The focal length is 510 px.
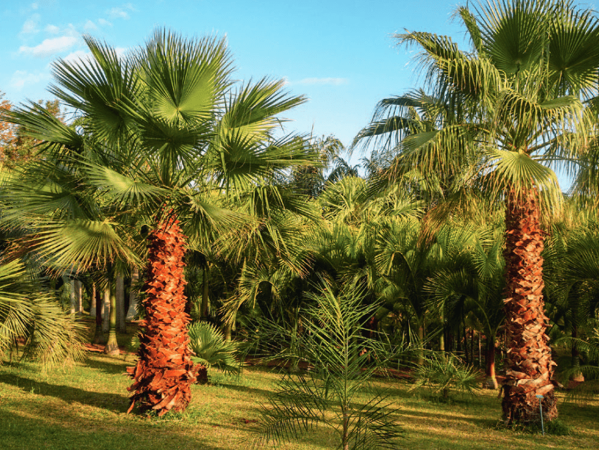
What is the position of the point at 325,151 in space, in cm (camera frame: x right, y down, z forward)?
(55, -155, 1080)

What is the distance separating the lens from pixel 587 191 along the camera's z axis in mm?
8296

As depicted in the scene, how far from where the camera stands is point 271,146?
793 cm

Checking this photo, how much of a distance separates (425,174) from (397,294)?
21.2 ft

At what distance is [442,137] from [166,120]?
4.35 metres

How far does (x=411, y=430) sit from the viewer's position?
8640 millimetres

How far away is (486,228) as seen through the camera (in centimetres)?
1381

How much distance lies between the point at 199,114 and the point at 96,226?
235 cm

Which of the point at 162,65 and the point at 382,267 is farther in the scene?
the point at 382,267

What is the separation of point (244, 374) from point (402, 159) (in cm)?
876

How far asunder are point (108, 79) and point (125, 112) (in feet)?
2.09

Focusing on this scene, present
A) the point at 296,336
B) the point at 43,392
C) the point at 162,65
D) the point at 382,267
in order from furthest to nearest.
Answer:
1. the point at 382,267
2. the point at 43,392
3. the point at 162,65
4. the point at 296,336

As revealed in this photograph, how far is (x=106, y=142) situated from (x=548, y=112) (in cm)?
690

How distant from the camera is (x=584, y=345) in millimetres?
9246

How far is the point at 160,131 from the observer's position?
7.19 metres

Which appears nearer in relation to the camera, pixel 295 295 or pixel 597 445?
pixel 597 445

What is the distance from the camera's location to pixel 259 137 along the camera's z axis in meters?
8.28

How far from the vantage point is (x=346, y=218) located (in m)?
17.8

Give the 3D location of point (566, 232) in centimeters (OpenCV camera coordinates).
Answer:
(658, 19, 1261)

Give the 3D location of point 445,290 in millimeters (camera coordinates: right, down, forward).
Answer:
(3571, 1595, 12530)

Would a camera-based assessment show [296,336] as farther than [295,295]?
No

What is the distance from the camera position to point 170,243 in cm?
860

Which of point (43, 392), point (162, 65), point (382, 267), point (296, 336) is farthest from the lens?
point (382, 267)
